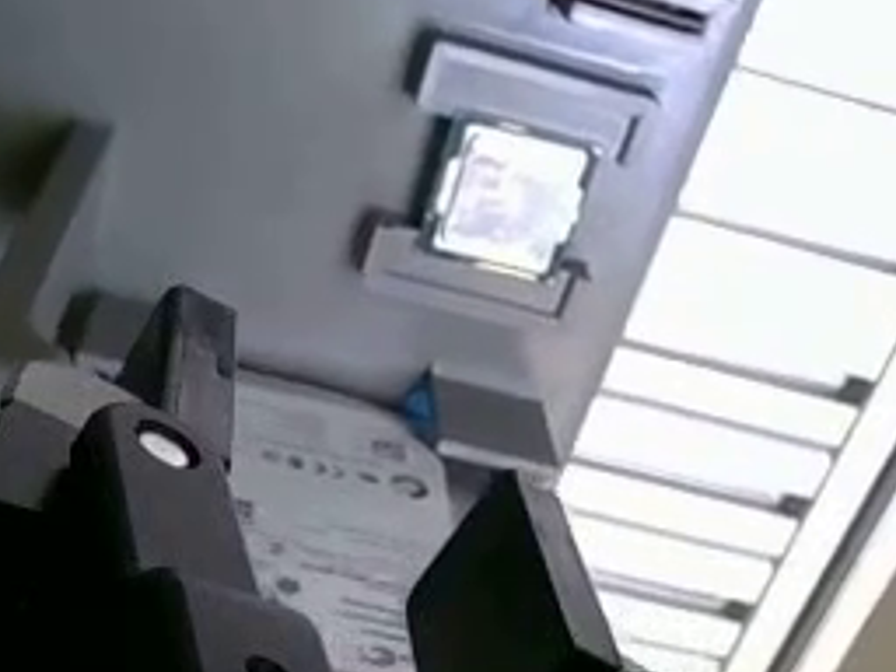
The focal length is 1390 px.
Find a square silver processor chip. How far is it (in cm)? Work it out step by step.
Pixel: (509, 190)
Edge pixels: (435, 180), (577, 217)
Size in pixels = √((577 − 435)² + (217 − 180)²) = 147 px
Actual size ≈ 3.7 cm
Depth = focal length × actual size / size in pixels = 1390 × 3.7 / 147 = 35.0 cm
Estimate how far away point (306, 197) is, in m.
0.352
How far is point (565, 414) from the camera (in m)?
0.385
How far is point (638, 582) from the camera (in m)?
0.425
